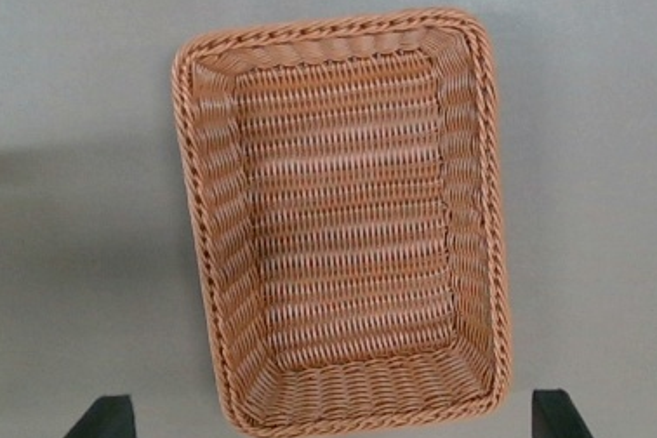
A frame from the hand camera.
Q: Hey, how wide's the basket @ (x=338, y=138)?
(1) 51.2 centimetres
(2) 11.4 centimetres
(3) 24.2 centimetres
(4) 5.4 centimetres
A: (3) 24.2 centimetres
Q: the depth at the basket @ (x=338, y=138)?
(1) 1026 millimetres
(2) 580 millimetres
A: (2) 580 millimetres
